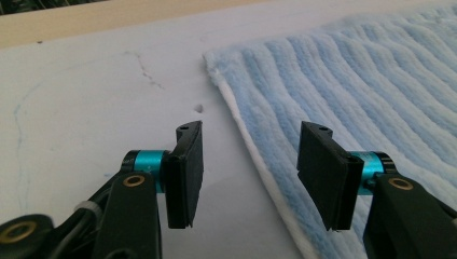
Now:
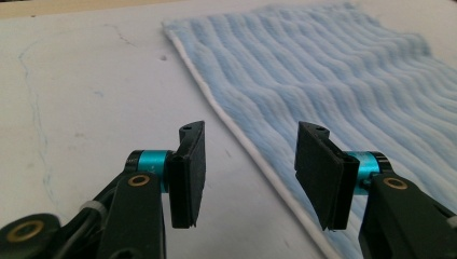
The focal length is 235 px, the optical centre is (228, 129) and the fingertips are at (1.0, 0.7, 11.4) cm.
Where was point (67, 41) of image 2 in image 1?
[76, 82]
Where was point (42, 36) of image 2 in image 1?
[47, 73]
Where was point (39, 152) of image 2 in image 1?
out of view
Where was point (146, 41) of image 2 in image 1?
[177, 79]
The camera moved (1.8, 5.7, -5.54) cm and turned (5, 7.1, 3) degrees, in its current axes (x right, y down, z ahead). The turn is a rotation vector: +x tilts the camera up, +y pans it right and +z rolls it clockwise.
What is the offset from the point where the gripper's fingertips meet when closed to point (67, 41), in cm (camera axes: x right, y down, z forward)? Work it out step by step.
In image 1: (76, 82)
Lens distortion: small
Without the rotation = (76, 82) rotated by (-5, -7.1, -3) degrees = (31, 109)
Shift in y = 109 - 41 = 68 px
Pixels from centre = 109 - 129 = -20 px
Depth = (focal length * move down - pixels from centre * move ahead) / shift = (235 * 5.7 - (-20) * (-5.54)) / 68 = (1339.5 - 110.8) / 68 = 1228.7 / 68 = 18.1 cm
Right of the camera ~ -12.6 cm
Down from the camera ~ -6.9 cm
From the fingertips = (right, down, depth) - fingertips = (-12.6, -6.9, 18.1) - (1.0, 0.7, 11.4) = (-13.6, -7.6, 6.7) cm
Would closing now pinch that exact spot? no
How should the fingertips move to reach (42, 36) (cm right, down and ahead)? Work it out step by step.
In image 1: (47, 73)
Lens distortion: small
Without the rotation = (47, 73) rotated by (-5, -7.1, -3) degrees = (-3, 100)
Shift in y = 100 - 36 = 64 px
Pixels from centre = 100 - 129 = -29 px
Depth = (focal length * move down - pixels from centre * move ahead) / shift = (235 * 5.7 - (-29) * (-5.54)) / 64 = (1339.5 - 160.66) / 64 = 1178.84 / 64 = 18.4 cm
Right of the camera ~ -14.8 cm
Down from the camera ~ -7.4 cm
From the fingertips = (right, down, depth) - fingertips = (-14.8, -7.4, 18.4) - (1.0, 0.7, 11.4) = (-15.8, -8.1, 7.0) cm
Would closing now pinch that exact spot? no
